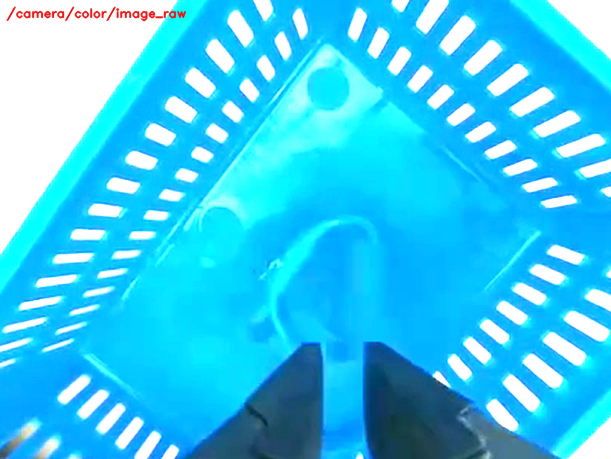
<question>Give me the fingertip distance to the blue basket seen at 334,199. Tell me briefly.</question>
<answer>Around 5.5 centimeters, I'd say.</answer>
